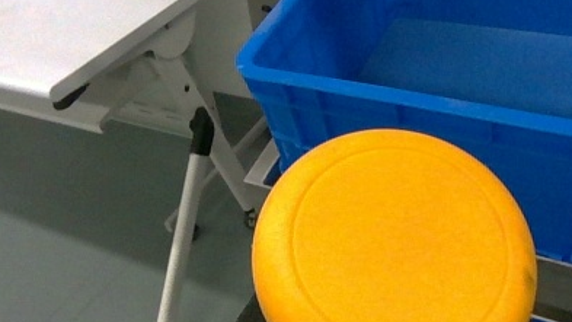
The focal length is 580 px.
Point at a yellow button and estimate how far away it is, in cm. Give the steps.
Location: (395, 257)
Edges: (253, 267), (534, 267)
Size in pixels = 534 - 253 = 281 px
Physical size: about 3.6 cm
Depth = focal length * physical size / size in pixels = 580 * 3.6 / 281 = 7.4 cm
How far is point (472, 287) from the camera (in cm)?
7.0
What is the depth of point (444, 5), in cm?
70.9
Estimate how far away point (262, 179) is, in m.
0.589
